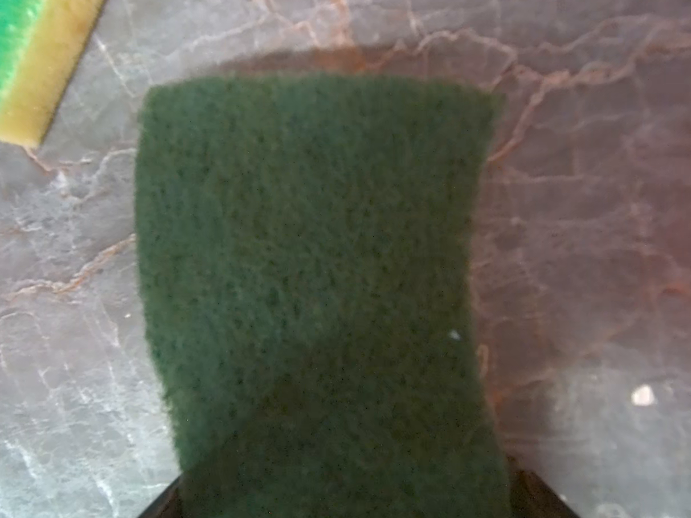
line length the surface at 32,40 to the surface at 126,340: 67 mm
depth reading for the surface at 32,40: 83 mm
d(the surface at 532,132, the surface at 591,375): 54 mm
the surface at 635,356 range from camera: 86 mm
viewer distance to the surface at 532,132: 84 mm
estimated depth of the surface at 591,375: 88 mm
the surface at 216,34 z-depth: 91 mm
